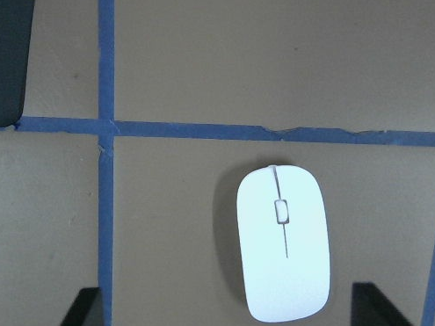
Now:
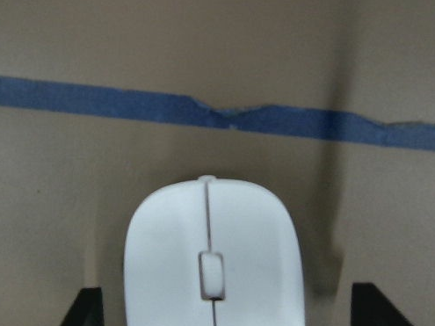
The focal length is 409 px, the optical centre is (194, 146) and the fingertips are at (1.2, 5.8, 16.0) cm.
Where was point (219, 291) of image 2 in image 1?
[286, 218]
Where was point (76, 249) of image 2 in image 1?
[203, 210]
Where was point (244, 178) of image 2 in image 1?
[289, 165]
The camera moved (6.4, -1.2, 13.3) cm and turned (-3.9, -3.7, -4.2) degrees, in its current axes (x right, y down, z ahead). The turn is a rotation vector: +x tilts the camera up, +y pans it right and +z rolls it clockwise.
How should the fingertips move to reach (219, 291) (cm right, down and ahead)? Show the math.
Same point in image 1: (286, 218)
Lens distortion: small
Without the rotation = (286, 218) rotated by (3.9, 3.7, 4.2) degrees = (309, 198)
Parallax in y = 198 - 291 = -93 px
Pixels from centre = 198 - 146 = 52 px
Depth = (focal length * move down - pixels from centre * move ahead) / parallax = (409 * (-1.2) - 52 * 13.3) / (-93) = (-490.8 - 691.6) / (-93) = -1182.4 / (-93) = 12.7 cm
Right of the camera = (x - centre x) * depth / focal length = (219 - 194) * 12.7 / 409 = 0.8 cm
Down from the camera = (y - centre y) * depth / focal length = (291 - 146) * 12.7 / 409 = 4.5 cm
Offset = (right, down, depth) - fingertips = (0.8, 4.5, 12.7) - (1.2, 5.8, 16.0) = (-0.4, -1.3, -3.3) cm
Would closing now pinch that exact spot? maybe
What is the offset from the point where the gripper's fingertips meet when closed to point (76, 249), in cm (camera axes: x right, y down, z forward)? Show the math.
Same point in image 1: (203, 210)
Lens distortion: small
Without the rotation = (203, 210) rotated by (3.9, 3.7, 4.2) degrees = (226, 183)
Parallax in x = 226 - 76 = 150 px
Pixels from centre = 226 - 194 = 32 px
Depth = (focal length * move right - pixels from centre * move ahead) / parallax = (409 * 6.4 - 32 * 13.3) / 150 = (2617.6 - 425.6) / 150 = 2192 / 150 = 14.6 cm
Right of the camera = (x - centre x) * depth / focal length = (76 - 194) * 14.6 / 409 = -4.2 cm
Down from the camera = (y - centre y) * depth / focal length = (249 - 146) * 14.6 / 409 = 3.7 cm
Offset = (right, down, depth) - fingertips = (-4.2, 3.7, 14.6) - (1.2, 5.8, 16.0) = (-5.4, -2.1, -1.4) cm
Would closing now pinch that exact spot? no
